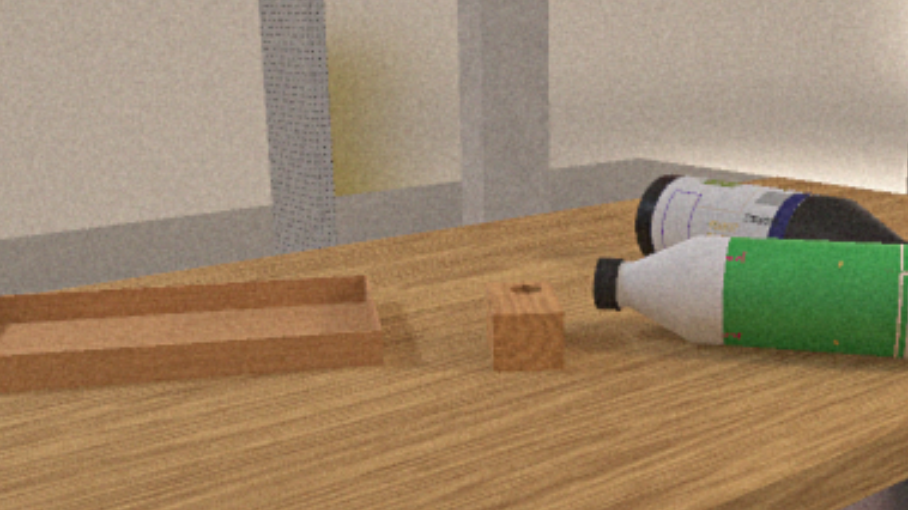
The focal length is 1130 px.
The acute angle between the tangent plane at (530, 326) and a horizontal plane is 88 deg.
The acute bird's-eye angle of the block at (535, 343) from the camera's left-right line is 88 deg.
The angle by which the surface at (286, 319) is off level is 0 deg.
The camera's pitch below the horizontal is 12 deg.
